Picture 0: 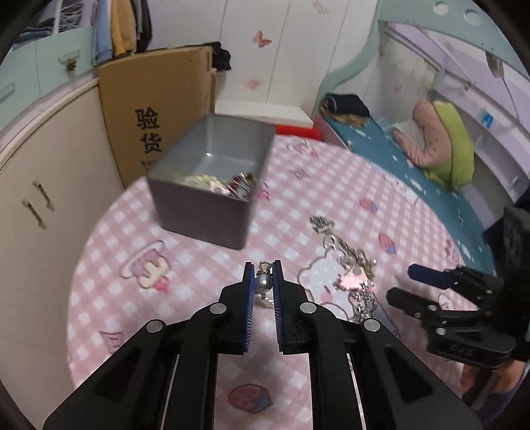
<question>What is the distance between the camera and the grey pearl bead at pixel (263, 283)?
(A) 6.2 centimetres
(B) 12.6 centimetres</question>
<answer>B</answer>
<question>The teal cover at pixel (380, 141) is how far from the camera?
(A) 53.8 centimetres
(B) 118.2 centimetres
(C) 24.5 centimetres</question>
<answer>B</answer>
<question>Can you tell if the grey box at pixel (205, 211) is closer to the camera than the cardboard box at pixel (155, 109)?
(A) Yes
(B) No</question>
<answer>A</answer>
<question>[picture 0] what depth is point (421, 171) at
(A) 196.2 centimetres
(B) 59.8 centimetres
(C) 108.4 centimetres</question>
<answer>C</answer>
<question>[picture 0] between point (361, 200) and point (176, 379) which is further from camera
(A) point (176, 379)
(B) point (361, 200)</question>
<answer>B</answer>
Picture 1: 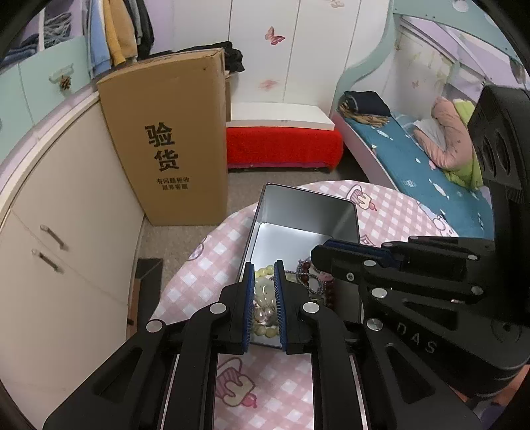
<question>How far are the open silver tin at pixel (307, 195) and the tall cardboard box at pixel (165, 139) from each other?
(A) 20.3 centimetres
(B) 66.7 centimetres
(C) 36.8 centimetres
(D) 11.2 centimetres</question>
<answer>B</answer>
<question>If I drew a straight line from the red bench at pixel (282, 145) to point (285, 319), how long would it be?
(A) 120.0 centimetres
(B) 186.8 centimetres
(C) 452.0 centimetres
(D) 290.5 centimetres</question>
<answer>A</answer>
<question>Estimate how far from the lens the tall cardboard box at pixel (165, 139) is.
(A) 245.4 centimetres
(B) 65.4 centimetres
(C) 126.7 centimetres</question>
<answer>B</answer>
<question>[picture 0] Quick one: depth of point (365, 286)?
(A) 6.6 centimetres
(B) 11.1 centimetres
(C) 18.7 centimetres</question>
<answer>C</answer>
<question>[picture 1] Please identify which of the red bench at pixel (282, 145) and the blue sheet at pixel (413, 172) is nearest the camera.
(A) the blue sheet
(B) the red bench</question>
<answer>A</answer>
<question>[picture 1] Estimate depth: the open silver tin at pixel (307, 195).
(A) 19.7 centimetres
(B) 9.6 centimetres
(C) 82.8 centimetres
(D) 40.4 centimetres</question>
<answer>A</answer>
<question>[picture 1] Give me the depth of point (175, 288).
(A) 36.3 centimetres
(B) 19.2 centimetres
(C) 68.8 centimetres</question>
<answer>B</answer>
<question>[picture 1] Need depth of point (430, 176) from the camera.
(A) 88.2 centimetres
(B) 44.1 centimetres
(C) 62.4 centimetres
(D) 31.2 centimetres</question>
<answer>A</answer>
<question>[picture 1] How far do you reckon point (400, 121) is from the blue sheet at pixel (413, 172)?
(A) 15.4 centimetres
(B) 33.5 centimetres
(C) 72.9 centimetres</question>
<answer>C</answer>
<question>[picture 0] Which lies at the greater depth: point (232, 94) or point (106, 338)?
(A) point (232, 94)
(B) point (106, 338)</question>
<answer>A</answer>
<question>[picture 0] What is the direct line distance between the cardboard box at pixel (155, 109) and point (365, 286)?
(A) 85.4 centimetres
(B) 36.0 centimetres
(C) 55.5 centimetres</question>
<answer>A</answer>
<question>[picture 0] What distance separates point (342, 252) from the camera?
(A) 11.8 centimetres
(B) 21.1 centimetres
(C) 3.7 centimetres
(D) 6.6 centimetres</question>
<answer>B</answer>
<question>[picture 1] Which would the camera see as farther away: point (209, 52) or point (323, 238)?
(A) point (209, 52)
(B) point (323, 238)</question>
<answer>A</answer>
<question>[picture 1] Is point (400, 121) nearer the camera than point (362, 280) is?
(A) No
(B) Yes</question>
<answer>A</answer>
